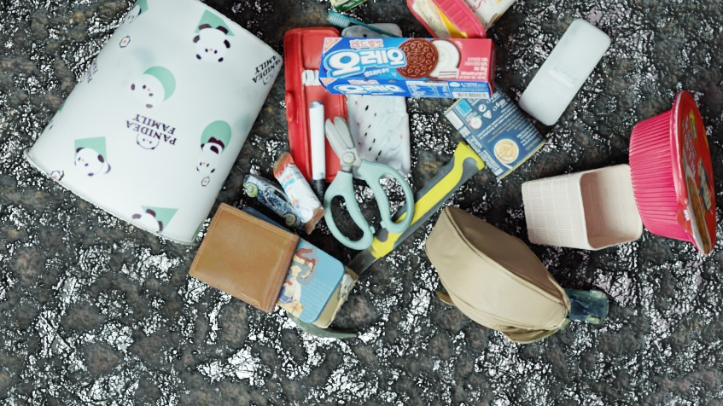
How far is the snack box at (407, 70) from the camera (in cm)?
93.4
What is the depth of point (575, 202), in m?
0.894
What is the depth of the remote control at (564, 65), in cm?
98.9
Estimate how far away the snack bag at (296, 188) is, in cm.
97.9
